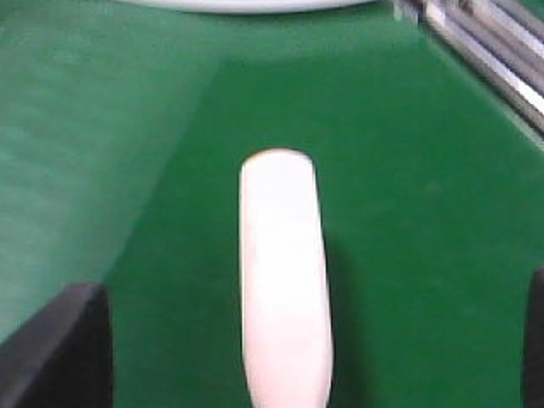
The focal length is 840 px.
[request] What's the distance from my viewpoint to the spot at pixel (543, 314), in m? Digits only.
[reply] 0.109
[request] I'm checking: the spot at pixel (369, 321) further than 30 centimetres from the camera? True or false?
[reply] true
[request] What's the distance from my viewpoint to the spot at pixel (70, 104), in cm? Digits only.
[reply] 54.4
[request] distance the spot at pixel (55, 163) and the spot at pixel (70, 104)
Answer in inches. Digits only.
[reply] 2.1
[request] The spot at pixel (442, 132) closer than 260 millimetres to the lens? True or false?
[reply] false
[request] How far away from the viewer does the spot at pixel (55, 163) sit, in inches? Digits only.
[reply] 20.0
